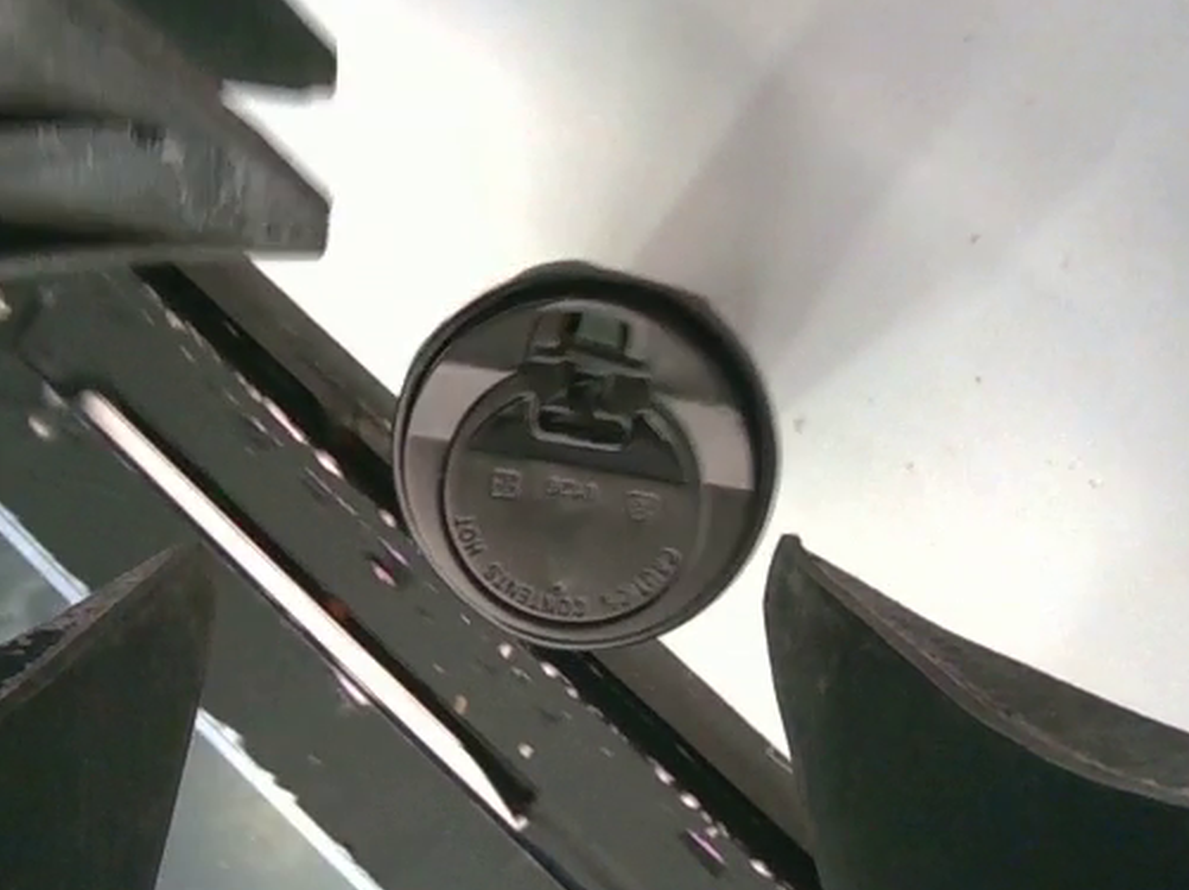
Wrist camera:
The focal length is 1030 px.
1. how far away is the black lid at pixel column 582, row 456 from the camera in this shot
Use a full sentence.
The black lid at pixel column 582, row 456 sits 230 millimeters from the camera.
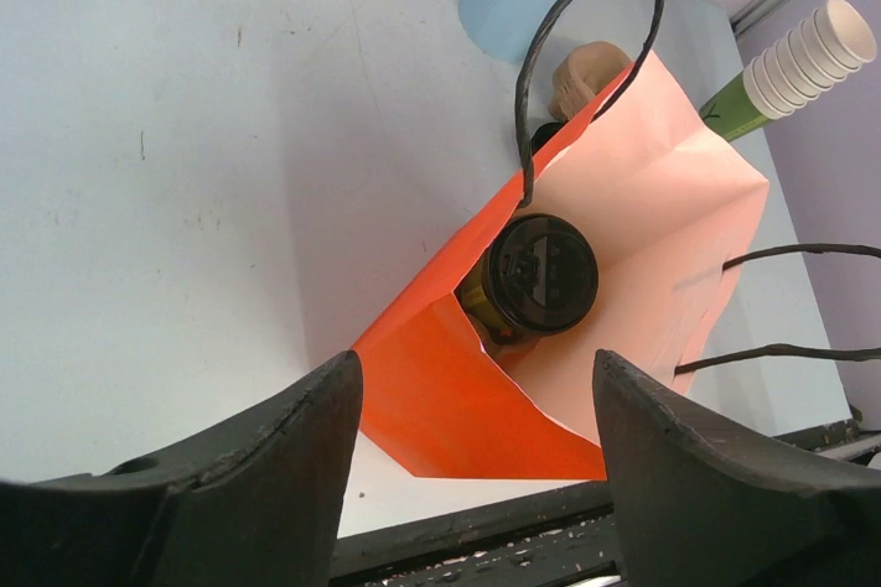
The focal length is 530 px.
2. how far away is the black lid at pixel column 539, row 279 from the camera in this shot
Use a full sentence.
The black lid at pixel column 539, row 279 sits 376 millimeters from the camera.
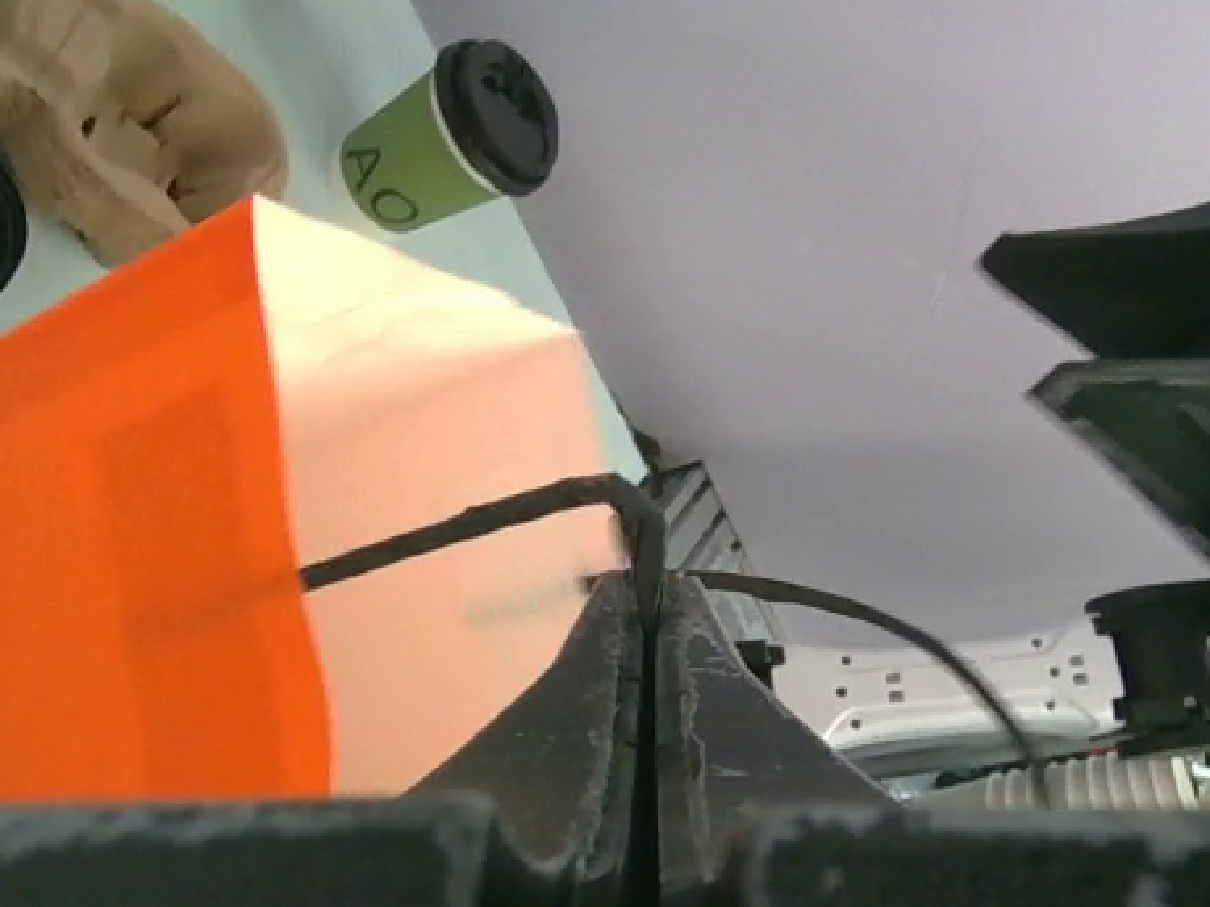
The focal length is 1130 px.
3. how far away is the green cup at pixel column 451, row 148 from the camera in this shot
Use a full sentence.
The green cup at pixel column 451, row 148 sits 603 millimeters from the camera.
